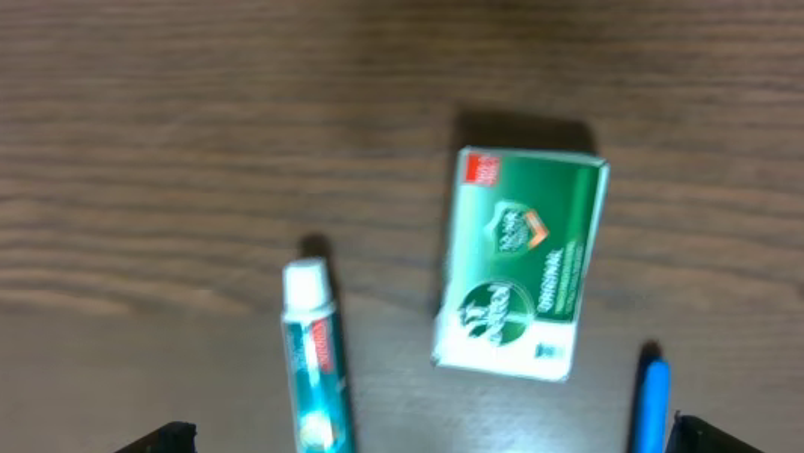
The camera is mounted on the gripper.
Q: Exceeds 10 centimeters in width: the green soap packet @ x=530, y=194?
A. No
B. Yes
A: A
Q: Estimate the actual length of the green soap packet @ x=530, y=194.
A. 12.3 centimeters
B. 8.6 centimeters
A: B
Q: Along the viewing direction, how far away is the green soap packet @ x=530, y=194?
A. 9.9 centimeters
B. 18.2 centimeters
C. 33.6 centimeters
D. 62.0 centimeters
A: B
